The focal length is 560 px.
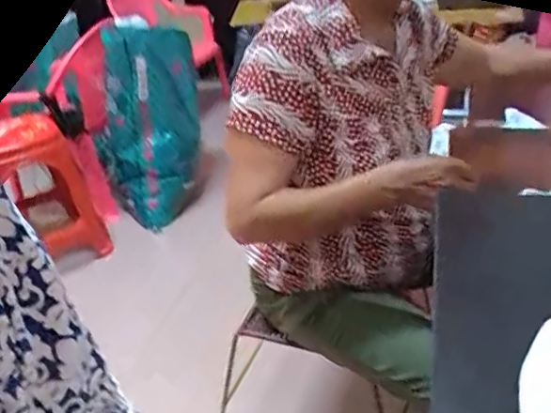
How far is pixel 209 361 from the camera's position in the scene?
1.947m

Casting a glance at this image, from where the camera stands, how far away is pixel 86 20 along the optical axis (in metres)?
2.136

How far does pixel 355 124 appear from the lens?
752mm

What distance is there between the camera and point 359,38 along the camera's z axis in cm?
72.2

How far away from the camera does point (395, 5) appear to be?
0.732 meters

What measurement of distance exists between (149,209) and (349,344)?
1157 millimetres

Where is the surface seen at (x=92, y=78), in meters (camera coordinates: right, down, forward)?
(-0.581, -0.408, 1.768)

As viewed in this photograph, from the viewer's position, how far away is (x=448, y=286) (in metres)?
0.959

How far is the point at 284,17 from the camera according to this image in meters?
0.718

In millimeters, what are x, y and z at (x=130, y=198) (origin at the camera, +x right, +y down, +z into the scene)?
(-458, -25, 1753)

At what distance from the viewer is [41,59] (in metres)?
1.866

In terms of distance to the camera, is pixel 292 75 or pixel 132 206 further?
pixel 132 206

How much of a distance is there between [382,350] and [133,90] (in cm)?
114.7

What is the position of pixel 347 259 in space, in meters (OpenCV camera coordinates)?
(0.106, 0.079, 0.822)

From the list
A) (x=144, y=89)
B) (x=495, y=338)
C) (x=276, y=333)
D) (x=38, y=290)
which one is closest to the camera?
(x=38, y=290)

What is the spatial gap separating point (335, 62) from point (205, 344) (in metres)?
1.441

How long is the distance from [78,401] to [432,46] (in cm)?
74.6

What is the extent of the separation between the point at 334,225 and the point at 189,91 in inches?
43.42

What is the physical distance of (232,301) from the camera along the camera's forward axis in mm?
1857

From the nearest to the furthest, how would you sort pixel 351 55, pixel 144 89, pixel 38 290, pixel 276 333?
pixel 38 290
pixel 351 55
pixel 276 333
pixel 144 89

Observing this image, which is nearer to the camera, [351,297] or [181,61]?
[351,297]

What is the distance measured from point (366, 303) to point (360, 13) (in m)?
0.406
